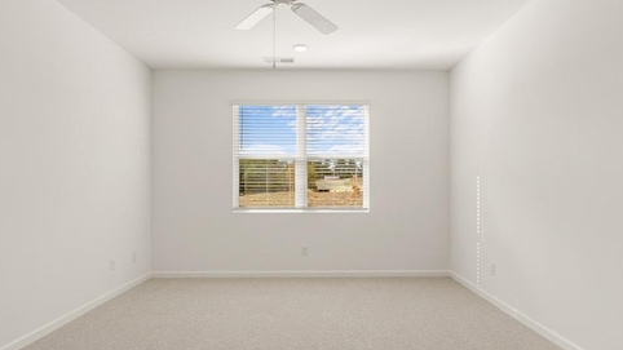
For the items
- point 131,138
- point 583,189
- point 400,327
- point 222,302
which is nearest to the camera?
point 583,189

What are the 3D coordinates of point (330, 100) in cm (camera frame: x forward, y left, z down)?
(538, -24, -94)

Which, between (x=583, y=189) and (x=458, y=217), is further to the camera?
(x=458, y=217)

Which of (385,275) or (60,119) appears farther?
(385,275)

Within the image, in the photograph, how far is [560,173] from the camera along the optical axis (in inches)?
117

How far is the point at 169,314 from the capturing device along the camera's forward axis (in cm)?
370

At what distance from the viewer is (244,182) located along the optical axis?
17.8 feet

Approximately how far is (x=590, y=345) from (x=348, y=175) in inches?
130

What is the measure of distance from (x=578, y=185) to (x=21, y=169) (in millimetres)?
3800

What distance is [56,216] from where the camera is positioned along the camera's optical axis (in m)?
3.41

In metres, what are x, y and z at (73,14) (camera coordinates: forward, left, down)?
(3.67, 2.00, -1.34)

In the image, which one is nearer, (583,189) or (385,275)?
(583,189)

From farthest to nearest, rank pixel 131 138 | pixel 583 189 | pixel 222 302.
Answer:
pixel 131 138 → pixel 222 302 → pixel 583 189

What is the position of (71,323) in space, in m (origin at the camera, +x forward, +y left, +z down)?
(3.48, 1.96, 1.22)

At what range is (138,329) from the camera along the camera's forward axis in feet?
10.8

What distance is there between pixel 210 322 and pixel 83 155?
1.87 m

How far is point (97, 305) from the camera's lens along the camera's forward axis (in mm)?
3987

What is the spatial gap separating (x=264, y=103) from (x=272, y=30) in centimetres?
147

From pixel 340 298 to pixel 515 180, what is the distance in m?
1.98

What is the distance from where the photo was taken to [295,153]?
5467 millimetres

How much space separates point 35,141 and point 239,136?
8.27 feet

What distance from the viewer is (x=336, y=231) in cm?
528

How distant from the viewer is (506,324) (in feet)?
11.0
